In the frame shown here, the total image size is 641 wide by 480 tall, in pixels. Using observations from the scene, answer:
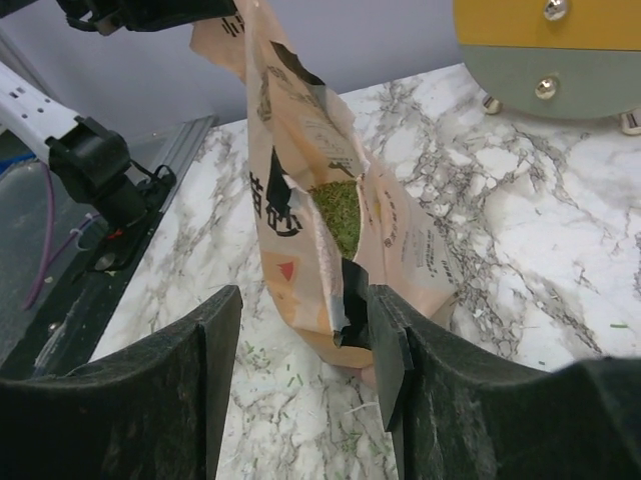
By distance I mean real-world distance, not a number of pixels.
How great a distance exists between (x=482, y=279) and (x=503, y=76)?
246mm

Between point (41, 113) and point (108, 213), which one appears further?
point (108, 213)

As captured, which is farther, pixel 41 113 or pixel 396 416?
pixel 41 113

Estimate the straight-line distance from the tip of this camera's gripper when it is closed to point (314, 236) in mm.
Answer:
59

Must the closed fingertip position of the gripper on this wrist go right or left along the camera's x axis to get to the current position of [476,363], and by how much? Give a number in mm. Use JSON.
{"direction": "right", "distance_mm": 36}

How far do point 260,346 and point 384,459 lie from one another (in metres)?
0.147

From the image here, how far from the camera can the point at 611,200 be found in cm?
35.6

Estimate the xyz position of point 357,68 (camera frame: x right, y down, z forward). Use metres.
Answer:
(0.060, -0.301, 0.682)

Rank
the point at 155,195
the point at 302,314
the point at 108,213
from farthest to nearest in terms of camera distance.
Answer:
the point at 155,195, the point at 108,213, the point at 302,314

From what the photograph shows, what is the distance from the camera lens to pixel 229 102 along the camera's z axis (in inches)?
29.74

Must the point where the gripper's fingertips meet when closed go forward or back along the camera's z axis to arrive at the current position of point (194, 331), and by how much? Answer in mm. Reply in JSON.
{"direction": "back", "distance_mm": 52}

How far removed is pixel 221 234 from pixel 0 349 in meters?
0.302

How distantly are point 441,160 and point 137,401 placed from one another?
45.9 centimetres

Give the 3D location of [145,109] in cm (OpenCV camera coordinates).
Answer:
(-35.4, -26.5, 78.4)

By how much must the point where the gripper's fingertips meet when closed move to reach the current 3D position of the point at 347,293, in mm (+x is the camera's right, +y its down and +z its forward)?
(20, 8, 55)

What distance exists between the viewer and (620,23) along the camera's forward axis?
335 mm

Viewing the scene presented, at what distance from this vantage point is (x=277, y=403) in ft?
1.051

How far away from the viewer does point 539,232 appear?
35.7cm

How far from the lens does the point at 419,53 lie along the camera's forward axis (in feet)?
2.138

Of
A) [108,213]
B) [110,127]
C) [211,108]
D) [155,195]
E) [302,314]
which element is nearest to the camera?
[302,314]

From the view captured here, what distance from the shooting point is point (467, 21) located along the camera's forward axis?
1.390ft

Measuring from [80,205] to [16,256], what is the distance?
0.125 m

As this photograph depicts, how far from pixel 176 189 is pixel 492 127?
1.522ft

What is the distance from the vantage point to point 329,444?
286 mm

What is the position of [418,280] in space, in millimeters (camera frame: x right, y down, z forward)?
(61, 25, 251)

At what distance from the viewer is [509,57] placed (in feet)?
1.368

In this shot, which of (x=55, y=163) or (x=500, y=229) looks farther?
(x=55, y=163)
